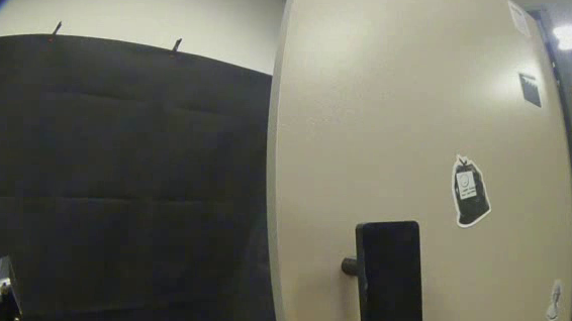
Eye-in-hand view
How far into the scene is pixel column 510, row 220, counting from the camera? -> 18.4 cm
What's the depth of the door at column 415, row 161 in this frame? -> 16.8 cm
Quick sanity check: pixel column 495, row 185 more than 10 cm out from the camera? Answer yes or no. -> yes
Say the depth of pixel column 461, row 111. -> 18.8 cm
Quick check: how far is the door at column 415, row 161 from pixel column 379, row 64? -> 6.8 cm
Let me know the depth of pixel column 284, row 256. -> 12.9 cm
